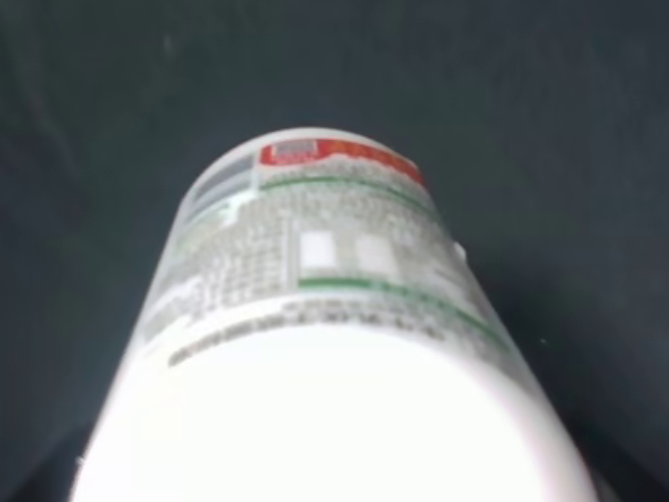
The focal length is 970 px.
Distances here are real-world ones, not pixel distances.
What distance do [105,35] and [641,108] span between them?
6.30 inches

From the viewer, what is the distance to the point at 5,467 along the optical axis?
324 millimetres

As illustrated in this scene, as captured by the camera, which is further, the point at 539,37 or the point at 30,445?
the point at 30,445

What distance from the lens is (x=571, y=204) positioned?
11.65 inches

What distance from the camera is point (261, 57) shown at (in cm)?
28.7

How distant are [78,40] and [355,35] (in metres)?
0.08

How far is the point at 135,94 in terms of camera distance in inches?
11.46

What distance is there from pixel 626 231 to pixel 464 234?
48mm

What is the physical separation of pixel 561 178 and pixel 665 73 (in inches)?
1.63

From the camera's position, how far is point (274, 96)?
0.29 metres

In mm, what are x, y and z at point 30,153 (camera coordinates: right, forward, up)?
(-94, 297, 30)

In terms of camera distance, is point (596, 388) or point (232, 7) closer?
point (232, 7)

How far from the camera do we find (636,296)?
11.90 inches

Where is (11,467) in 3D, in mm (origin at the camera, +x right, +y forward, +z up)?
(-108, 324, -72)

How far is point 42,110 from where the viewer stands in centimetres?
29.3

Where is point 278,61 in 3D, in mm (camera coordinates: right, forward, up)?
(-17, 287, 57)

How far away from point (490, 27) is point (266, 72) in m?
0.07

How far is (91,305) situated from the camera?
1.012ft

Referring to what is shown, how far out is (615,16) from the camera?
11.09 inches

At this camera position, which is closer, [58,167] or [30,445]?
[58,167]

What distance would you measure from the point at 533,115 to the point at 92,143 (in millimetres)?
134
